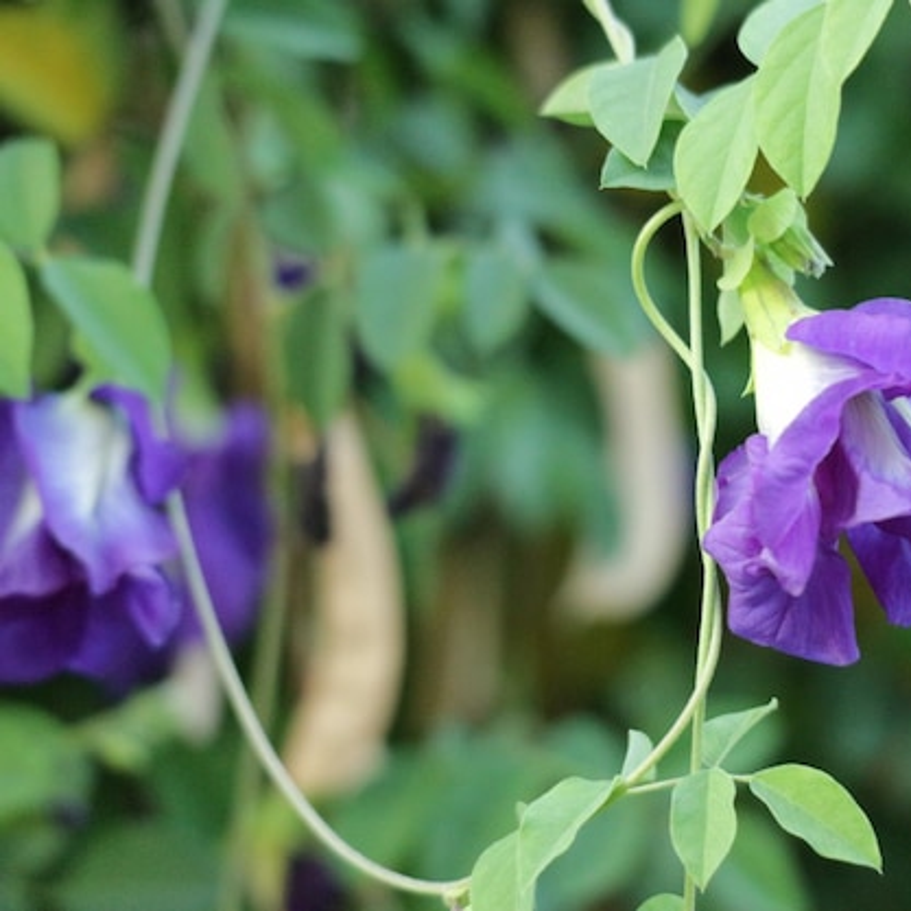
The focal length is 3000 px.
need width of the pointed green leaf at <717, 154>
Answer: 0.010 m
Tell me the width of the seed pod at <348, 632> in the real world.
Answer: 0.019 m
